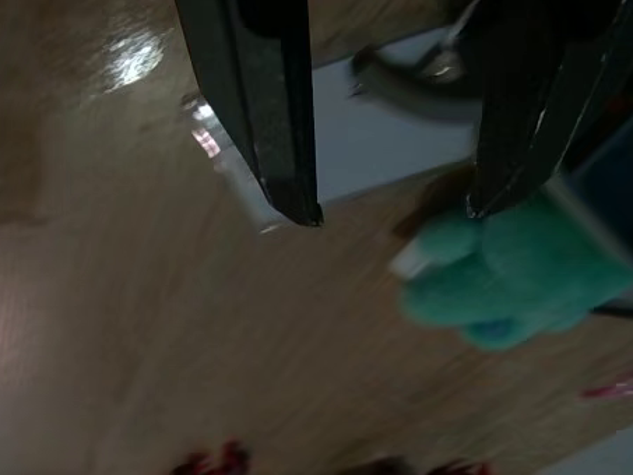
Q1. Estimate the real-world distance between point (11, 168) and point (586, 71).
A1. They're about 17.4 cm apart.

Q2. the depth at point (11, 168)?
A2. 18.4 cm.

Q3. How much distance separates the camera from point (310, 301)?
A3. I'd estimate 25.8 cm.

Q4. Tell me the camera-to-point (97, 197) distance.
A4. Somewhere near 19.7 cm.

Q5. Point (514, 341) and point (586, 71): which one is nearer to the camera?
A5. Point (586, 71) is nearer.

